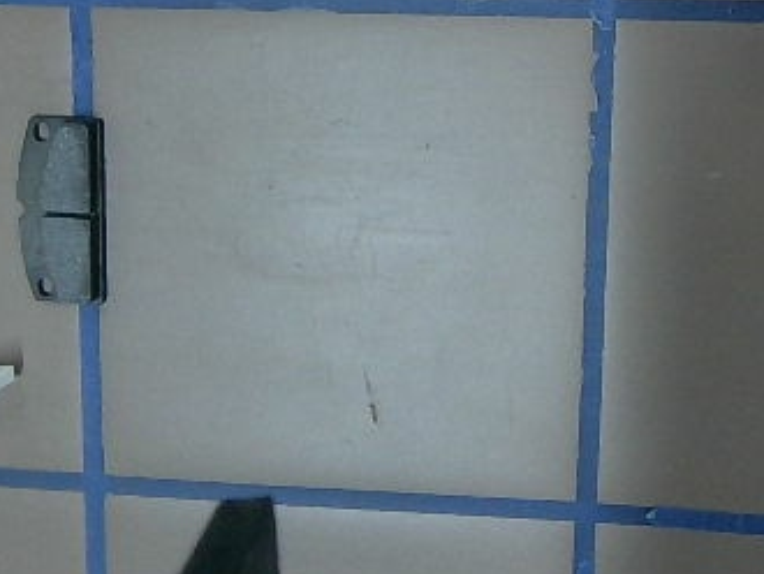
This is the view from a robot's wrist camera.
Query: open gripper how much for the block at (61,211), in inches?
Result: approx. 1.6 inches
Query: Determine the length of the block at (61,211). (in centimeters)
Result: approx. 8.8 centimeters
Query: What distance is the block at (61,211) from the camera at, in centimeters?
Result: approx. 49.7 centimeters
